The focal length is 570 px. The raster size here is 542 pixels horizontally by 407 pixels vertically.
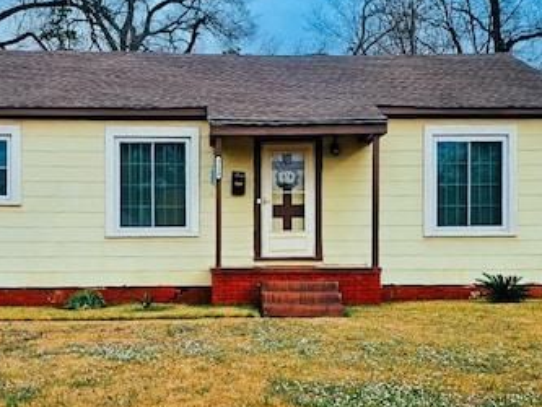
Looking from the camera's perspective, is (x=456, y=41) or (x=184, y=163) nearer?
(x=184, y=163)

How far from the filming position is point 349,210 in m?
10.6

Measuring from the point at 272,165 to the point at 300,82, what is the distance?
2.50m

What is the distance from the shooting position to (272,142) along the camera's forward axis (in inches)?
414

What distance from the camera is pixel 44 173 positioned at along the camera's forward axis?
32.5ft

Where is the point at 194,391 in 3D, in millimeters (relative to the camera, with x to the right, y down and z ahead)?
(-616, 1505, 4408)

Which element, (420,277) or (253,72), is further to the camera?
(253,72)

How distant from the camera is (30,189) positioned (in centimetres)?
985

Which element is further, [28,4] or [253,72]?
[28,4]

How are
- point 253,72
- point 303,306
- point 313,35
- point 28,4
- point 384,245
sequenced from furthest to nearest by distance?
point 313,35, point 28,4, point 253,72, point 384,245, point 303,306

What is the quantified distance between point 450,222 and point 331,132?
299 centimetres

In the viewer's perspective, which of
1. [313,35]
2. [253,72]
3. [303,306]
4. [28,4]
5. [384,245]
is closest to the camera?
[303,306]

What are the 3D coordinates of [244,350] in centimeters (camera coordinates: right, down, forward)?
(-29, 158, 597)

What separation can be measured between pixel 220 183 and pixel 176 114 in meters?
1.53

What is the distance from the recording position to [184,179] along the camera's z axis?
1020 centimetres

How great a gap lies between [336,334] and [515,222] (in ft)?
17.8

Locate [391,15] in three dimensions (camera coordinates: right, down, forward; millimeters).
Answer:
(5302, -8330, 26289)

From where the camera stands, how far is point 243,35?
27260 millimetres

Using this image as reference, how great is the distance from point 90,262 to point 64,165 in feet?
5.93

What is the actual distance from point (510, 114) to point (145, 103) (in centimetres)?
665

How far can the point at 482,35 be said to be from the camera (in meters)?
24.4

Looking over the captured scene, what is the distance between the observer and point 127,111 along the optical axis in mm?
10057

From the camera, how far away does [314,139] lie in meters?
10.6
